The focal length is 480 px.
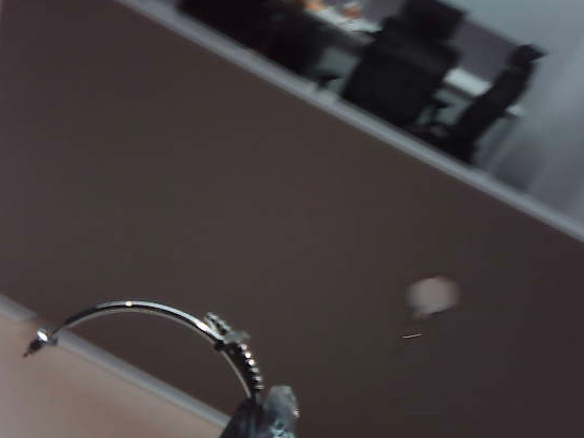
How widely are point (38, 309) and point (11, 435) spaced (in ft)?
0.397

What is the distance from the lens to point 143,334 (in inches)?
18.59

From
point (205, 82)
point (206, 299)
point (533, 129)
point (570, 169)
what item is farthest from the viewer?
point (533, 129)

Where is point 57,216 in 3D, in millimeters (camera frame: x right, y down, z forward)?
(-208, -2, 441)

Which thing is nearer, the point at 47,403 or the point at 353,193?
the point at 353,193

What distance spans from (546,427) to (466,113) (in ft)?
9.709

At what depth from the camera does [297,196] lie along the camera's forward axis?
0.373 meters

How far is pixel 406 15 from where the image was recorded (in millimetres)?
2448

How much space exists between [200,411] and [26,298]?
0.208 metres

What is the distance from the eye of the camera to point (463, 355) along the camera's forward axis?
1.292 ft

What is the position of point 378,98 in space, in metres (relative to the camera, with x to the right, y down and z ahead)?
(0.463, -0.643, 2.583)

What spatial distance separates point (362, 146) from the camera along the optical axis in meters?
0.344

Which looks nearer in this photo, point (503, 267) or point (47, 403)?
point (503, 267)

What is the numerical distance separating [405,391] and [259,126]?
10.20 inches

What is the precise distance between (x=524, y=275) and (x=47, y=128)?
1.285 feet

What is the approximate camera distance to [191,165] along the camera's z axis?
0.385 meters

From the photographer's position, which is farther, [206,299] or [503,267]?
[206,299]

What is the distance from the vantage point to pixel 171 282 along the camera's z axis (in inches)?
17.24

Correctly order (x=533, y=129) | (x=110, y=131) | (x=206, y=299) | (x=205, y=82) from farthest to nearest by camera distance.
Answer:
1. (x=533, y=129)
2. (x=206, y=299)
3. (x=110, y=131)
4. (x=205, y=82)

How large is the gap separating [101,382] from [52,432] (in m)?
0.064

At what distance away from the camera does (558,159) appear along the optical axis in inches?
120.63

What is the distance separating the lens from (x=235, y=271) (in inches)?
16.36

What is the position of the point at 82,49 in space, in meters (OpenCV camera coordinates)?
(-0.156, -0.126, 0.369)
